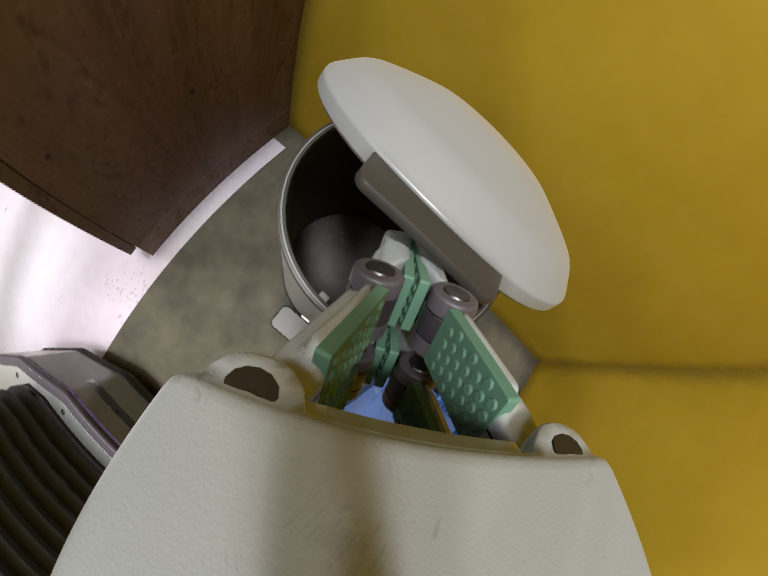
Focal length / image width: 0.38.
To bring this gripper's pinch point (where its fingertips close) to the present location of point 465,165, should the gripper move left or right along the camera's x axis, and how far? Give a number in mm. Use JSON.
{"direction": "right", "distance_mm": 31}

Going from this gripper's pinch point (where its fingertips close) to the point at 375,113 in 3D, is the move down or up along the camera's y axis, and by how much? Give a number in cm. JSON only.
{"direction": "up", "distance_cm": 8.2}

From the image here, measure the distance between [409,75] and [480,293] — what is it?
14.7cm

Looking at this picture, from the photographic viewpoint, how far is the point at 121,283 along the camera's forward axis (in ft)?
1.450

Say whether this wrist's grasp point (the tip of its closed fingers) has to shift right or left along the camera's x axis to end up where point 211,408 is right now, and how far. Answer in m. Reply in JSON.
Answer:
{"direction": "left", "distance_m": 0.025}

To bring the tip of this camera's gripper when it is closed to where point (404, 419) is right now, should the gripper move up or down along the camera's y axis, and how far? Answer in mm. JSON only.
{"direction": "down", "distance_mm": 40}

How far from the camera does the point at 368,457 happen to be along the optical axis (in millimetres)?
32

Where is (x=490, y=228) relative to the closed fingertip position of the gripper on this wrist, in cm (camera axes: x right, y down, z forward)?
(4.1, -3.0, -1.0)

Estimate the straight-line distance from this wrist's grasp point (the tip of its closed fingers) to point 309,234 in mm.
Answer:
468

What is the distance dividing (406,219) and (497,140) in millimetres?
106

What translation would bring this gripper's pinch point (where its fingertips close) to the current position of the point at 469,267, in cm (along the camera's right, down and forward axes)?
(2.7, -1.2, -2.3)

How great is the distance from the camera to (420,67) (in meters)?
0.300

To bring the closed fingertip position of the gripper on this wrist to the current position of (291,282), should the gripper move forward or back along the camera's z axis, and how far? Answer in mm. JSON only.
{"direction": "forward", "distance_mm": 182}

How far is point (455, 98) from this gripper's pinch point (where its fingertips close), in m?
0.139

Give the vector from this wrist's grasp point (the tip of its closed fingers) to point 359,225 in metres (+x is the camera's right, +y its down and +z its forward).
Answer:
(-0.054, -0.132, 0.464)

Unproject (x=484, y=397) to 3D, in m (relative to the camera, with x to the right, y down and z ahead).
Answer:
(0.023, 0.025, 0.061)

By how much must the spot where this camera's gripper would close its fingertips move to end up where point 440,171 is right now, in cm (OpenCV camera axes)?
(1.9, -5.2, -1.6)

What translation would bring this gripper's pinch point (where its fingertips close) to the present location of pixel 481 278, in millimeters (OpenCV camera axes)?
(33, -8, -21)

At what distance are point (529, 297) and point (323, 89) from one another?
151 mm

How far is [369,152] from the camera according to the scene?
0.113 meters
